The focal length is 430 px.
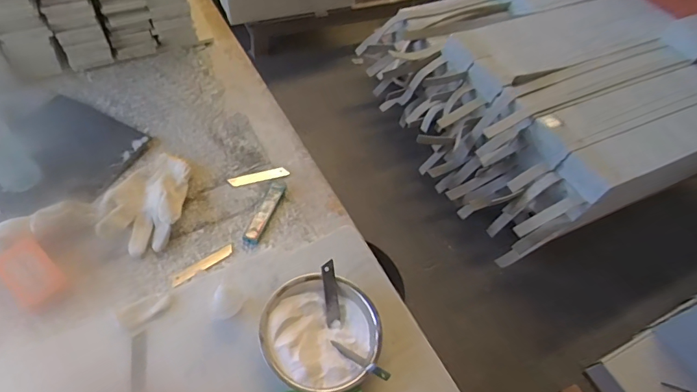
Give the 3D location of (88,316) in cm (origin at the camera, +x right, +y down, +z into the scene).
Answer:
(-34.8, 16.1, 54.4)

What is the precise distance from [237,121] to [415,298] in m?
1.13

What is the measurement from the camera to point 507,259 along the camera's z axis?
1706 millimetres

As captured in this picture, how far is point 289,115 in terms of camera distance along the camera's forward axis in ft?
6.90

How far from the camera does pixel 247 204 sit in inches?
27.41

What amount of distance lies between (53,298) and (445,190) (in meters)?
1.60

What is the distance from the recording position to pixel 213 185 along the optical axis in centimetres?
71.4

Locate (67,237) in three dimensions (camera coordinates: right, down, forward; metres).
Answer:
(-0.402, 0.060, 0.584)

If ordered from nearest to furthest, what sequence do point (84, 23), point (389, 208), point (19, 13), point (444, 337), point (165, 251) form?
point (165, 251) → point (19, 13) → point (84, 23) → point (444, 337) → point (389, 208)

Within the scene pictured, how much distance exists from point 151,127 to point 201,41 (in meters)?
0.26

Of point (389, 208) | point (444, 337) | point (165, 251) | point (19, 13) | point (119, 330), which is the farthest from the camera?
point (389, 208)

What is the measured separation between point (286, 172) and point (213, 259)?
0.21 metres

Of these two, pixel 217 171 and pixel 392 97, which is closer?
pixel 217 171

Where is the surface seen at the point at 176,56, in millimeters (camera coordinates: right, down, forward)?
(-362, -292, 896)

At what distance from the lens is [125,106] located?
0.79 meters

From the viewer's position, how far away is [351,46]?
2642mm

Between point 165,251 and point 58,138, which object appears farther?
point 58,138

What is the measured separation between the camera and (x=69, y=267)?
22.90 inches

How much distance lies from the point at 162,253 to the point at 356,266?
0.954ft

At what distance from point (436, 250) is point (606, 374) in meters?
0.69

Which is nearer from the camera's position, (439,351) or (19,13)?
(19,13)

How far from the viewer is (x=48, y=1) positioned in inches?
28.13

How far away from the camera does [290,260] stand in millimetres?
647
